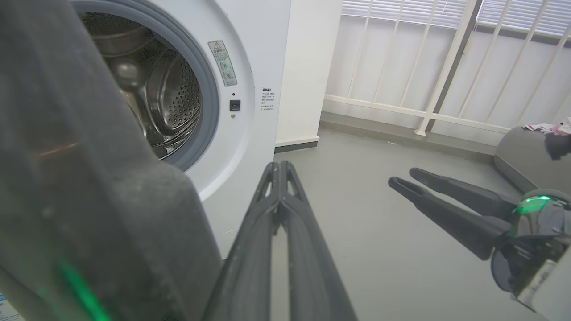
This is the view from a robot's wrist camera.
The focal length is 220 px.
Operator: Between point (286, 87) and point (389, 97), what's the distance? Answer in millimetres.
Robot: About 907 millimetres
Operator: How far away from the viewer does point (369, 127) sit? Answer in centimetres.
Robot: About 168.6 centimetres
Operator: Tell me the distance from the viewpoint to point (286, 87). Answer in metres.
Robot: About 1.142 metres
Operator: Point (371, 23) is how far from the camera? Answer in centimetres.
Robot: About 143.8 centimetres
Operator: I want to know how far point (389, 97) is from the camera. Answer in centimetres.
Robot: About 161.2 centimetres
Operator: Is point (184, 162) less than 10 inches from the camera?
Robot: No
